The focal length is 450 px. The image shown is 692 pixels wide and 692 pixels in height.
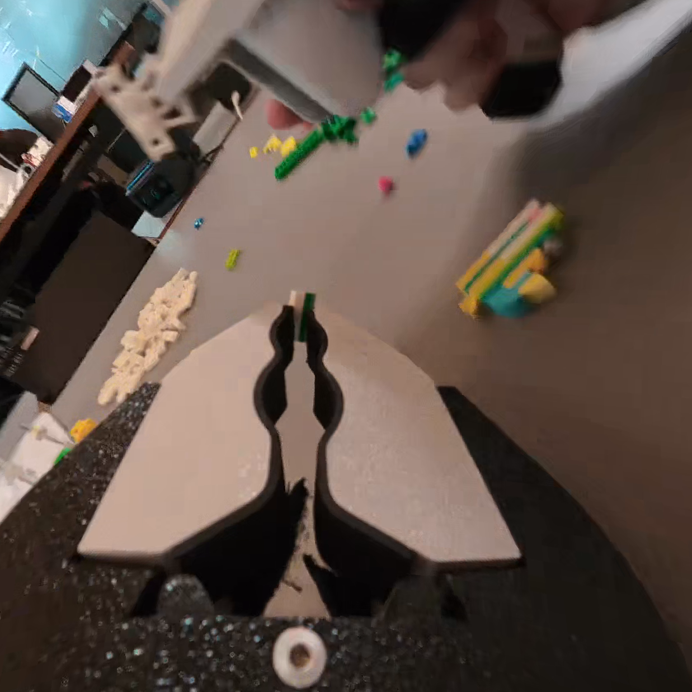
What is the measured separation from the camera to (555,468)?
13.2 cm

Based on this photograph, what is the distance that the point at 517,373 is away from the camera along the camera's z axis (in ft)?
0.502

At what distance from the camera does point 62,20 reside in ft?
10.072

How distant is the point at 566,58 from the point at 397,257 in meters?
0.114

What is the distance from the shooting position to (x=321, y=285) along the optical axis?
25.0cm

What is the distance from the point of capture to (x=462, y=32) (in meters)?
0.159

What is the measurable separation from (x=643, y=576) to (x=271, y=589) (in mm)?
118

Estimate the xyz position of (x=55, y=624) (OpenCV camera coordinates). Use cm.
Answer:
(-3.6, 3.4, 5.2)

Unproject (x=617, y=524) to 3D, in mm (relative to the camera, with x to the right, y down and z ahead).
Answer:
(64, 43, 117)

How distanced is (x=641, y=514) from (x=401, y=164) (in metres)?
0.205

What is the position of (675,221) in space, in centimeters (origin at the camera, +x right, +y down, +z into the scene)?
(9.6, -3.7, 14.7)

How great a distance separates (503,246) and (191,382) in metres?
0.128

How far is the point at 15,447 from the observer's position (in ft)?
1.631

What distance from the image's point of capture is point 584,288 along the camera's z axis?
15.4 centimetres

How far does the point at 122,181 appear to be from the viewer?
259.8 cm

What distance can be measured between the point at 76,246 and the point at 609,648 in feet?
2.190

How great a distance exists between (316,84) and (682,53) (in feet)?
0.446

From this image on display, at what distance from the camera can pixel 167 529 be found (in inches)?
2.52
